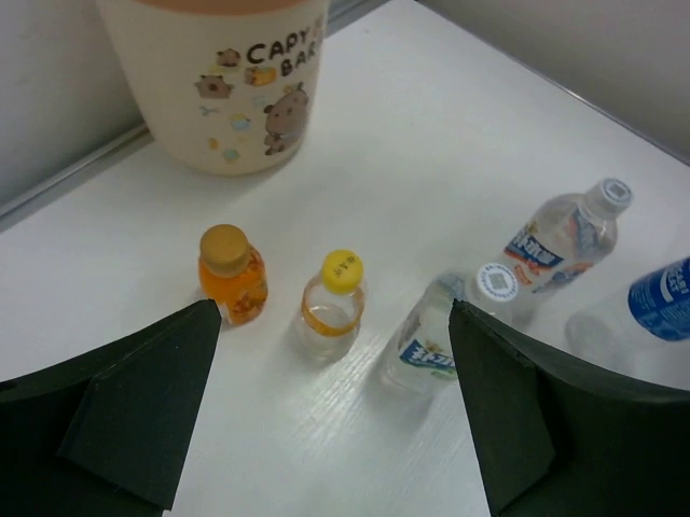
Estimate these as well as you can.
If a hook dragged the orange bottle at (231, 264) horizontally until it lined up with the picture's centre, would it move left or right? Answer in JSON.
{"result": "right"}

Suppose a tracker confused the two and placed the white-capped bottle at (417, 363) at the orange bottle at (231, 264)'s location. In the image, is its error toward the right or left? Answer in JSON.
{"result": "left"}

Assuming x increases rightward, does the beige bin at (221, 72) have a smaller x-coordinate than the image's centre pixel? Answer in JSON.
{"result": "yes"}

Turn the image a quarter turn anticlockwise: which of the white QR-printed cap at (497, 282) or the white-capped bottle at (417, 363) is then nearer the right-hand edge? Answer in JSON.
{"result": "the white-capped bottle"}

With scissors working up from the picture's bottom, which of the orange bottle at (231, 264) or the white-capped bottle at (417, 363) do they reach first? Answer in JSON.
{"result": "the white-capped bottle"}

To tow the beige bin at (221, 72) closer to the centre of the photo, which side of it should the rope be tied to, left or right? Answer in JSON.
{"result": "right"}

